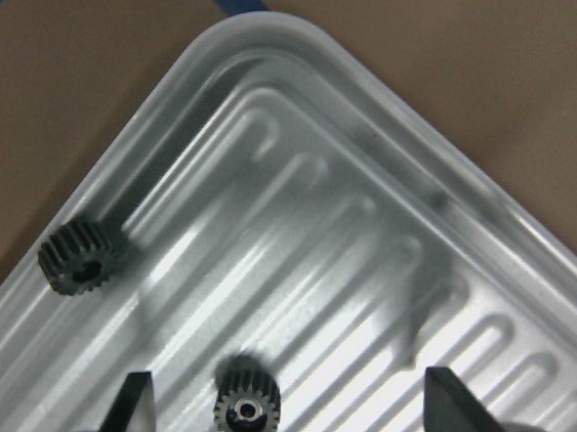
Query: Needed: the hand-frame displacement taking the fingertips to the bearing gear at pixel [77, 262].
Result: Left: 0.062 m; up: 0.046 m; back: 0.019 m.
